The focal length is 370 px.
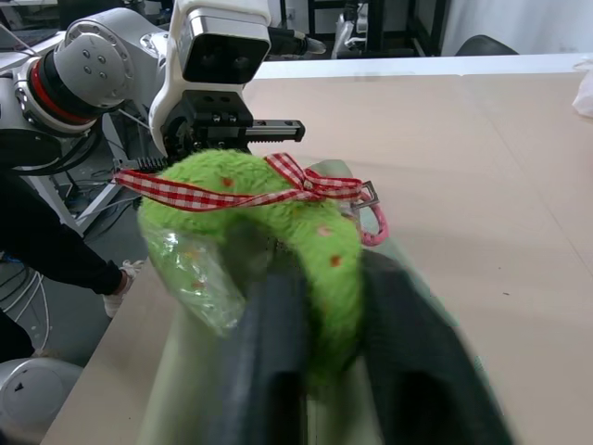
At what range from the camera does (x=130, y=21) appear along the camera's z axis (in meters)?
0.260

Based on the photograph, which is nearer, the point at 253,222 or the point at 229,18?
the point at 253,222

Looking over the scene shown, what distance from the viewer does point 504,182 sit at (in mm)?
378

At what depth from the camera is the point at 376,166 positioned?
412 mm

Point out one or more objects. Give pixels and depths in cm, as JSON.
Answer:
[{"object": "keychain", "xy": [265, 218], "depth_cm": 9.2}]

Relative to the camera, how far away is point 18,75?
28.2cm

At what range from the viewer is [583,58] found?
0.639 metres

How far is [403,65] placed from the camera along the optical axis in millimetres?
679

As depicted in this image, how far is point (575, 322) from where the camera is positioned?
0.249 metres

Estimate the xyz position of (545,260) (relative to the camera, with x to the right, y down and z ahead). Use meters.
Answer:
(0.208, 0.031, 0.293)

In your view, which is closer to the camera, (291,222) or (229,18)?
(291,222)

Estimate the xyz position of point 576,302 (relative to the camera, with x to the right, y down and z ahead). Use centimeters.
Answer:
(20.7, 5.8, 26.0)

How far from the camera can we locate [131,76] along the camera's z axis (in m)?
0.261

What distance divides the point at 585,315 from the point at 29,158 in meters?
0.458

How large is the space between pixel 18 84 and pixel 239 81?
200mm

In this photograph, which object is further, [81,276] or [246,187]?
[81,276]

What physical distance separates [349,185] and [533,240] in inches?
11.29

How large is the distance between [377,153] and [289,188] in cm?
36.1
